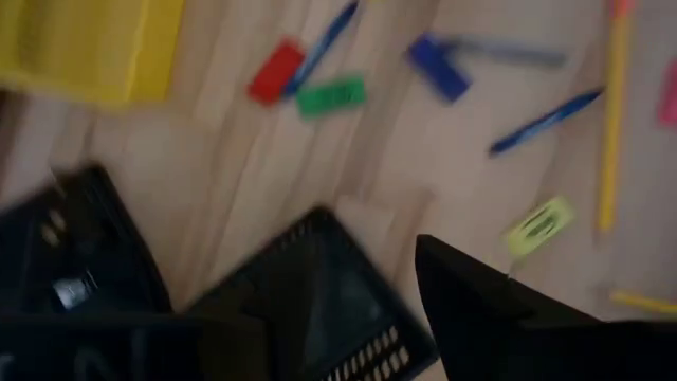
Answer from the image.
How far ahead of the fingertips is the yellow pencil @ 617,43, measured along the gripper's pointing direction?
17.1 cm.
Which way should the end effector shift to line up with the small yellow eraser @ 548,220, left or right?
Right.
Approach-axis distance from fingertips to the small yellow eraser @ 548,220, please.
12.7 cm.
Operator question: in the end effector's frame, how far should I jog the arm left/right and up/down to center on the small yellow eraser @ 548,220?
Right 13.9 cm, down 4.6 cm.
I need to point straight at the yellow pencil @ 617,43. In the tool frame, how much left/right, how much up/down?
Right 18.9 cm, up 7.4 cm.
